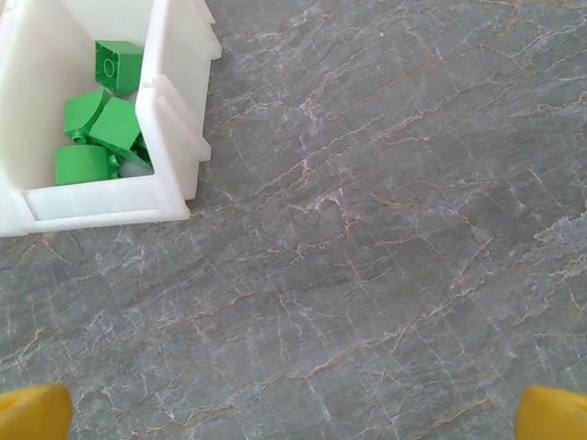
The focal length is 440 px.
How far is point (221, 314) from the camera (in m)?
0.263
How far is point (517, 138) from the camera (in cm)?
25.2
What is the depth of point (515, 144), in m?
0.251
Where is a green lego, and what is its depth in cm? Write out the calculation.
Location: (84, 108)
Endpoints: (69, 135), (92, 91)
Size in pixels = √((92 - 69)² + (135 - 91)²) = 50 px
Real size ≈ 3.5 cm
Depth = focal length × real size / size in pixels = 440 × 3.5 / 50 = 30.8 cm
